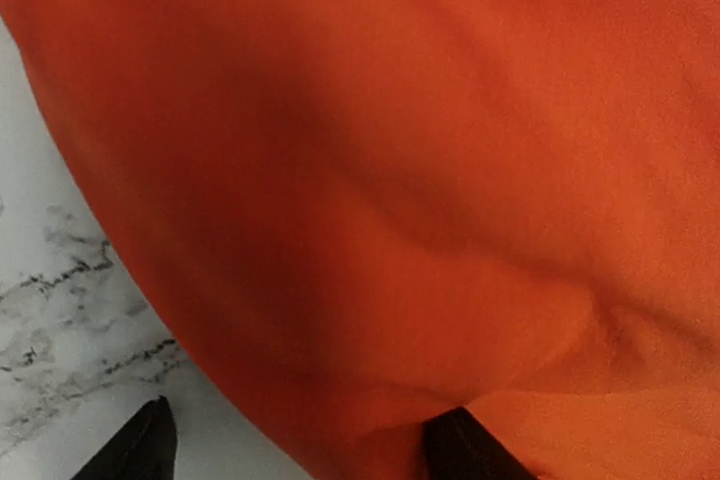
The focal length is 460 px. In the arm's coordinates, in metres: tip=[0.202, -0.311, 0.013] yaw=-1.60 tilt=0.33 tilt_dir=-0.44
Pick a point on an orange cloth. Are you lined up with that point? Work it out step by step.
Orange cloth: at (382, 104)
Going straight down, the gripper lands at: (299, 424)
Offset right in the image ≈ 0.016 m
Offset up in the image ≈ 0.067 m
Image right, in the arm's axes = (cos(yaw), sin(yaw)) = (cos(-1.60), sin(-1.60)) = (-0.029, -1.000)
Image up, in the arm's axes = (-sin(yaw), cos(yaw)) = (1.000, -0.029)
Move = offset right × image right + offset up × image up = 0.016 × (-0.029, -1.000) + 0.067 × (1.000, -0.029) = (0.067, -0.018) m
New position = tip + move = (0.202, -0.311) + (0.067, -0.018) = (0.269, -0.329) m
Length of the move = √(0.067² + (-0.018)²) = 0.069 m
Lined up (within 0.02 m)? 0.069 ≥ 0.02, so no
